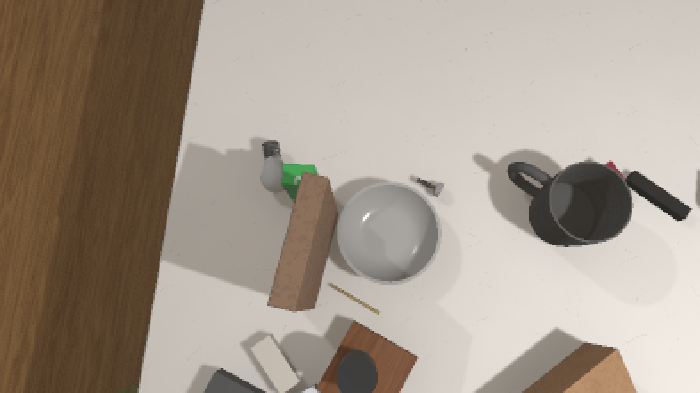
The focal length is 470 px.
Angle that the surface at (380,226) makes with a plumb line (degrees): 90 deg
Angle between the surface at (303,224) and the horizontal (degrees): 1 deg
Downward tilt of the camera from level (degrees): 77 deg
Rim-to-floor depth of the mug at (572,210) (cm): 5.6 centimeters
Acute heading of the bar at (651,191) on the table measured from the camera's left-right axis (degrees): 37 deg
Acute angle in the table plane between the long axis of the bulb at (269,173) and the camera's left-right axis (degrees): 81 deg
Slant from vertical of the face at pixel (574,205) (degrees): 90 deg
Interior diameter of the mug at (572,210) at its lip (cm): 6.8 centimeters
